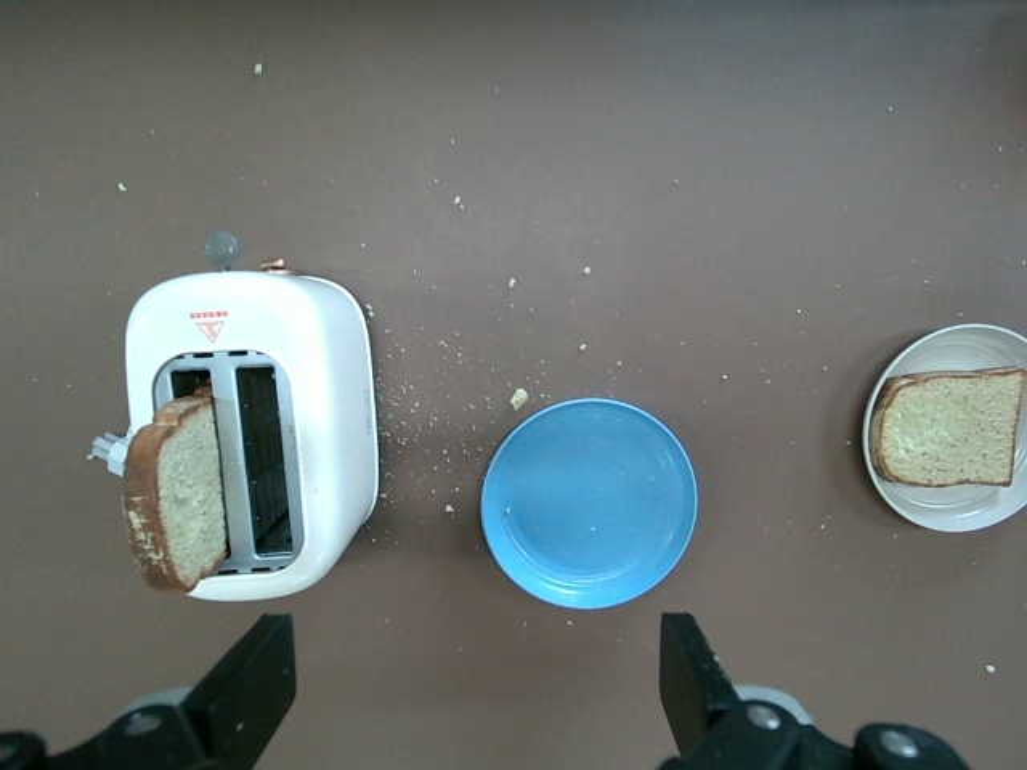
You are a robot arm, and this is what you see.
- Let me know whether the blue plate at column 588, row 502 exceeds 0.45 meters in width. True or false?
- False.
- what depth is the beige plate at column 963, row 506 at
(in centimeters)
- 59.7 centimeters.
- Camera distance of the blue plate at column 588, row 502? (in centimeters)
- 58.3 centimeters.
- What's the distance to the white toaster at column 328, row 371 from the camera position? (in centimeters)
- 41.6 centimeters.
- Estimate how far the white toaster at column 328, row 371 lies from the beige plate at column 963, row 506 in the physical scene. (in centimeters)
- 60.1 centimeters.
